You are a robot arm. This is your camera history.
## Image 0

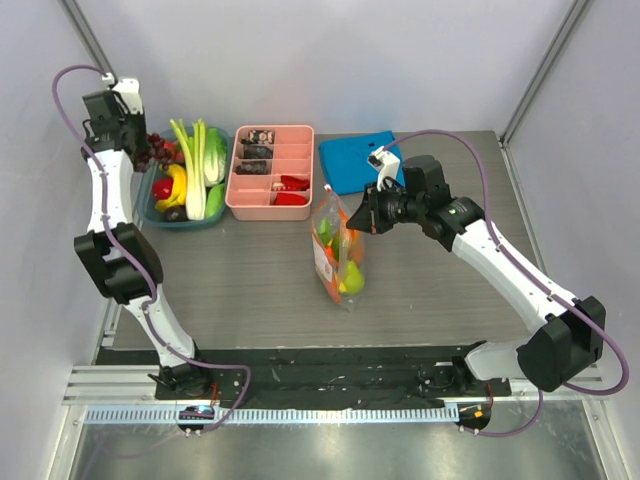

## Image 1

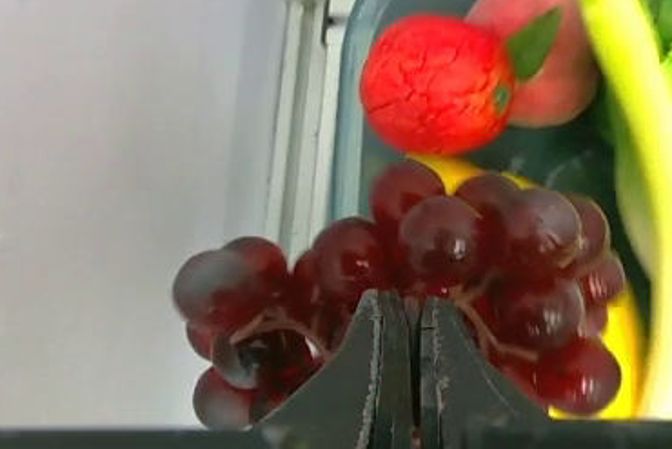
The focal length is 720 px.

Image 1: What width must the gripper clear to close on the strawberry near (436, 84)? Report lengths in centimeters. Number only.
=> 6.7
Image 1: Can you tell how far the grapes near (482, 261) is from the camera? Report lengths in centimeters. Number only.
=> 15.8
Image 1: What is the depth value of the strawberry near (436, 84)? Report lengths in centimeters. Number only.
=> 30.2
